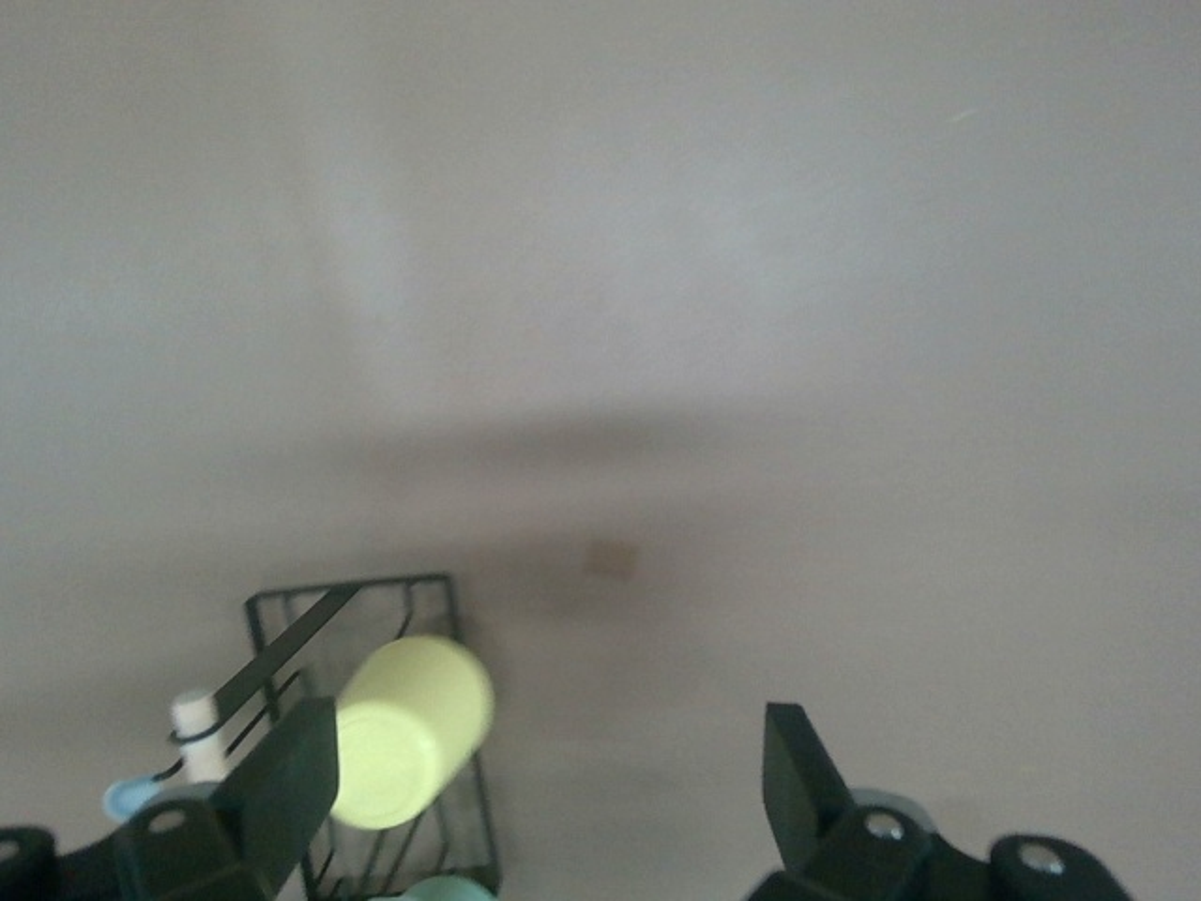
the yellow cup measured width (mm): 64
